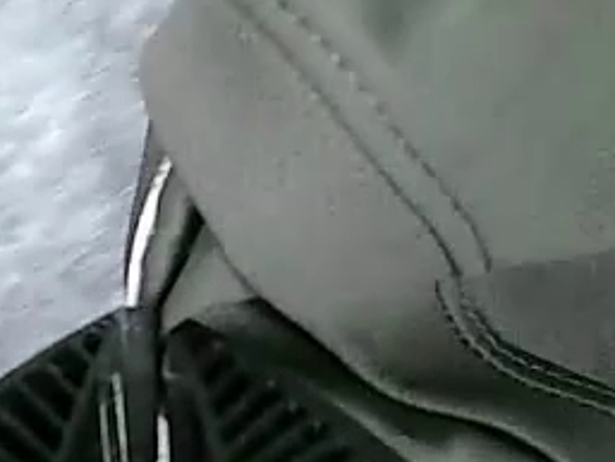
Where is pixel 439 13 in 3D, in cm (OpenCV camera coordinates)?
(1.5, -2.6, 12.9)

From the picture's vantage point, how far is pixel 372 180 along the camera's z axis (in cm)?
13.4

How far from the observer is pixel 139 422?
0.121 metres

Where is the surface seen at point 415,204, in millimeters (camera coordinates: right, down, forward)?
(13, -3, 136)

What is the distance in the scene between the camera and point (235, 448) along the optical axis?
4.05 inches

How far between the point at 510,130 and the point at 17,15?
6.9 cm

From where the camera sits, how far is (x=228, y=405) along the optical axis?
0.110 m

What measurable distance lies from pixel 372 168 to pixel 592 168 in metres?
0.026

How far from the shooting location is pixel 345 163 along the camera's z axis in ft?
0.436

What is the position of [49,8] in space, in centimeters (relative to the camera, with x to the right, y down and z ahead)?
(-3.6, -3.1, 14.8)

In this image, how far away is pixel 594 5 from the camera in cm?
12.8

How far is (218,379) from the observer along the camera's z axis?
113 millimetres

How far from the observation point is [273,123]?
0.429 feet

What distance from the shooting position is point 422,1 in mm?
129
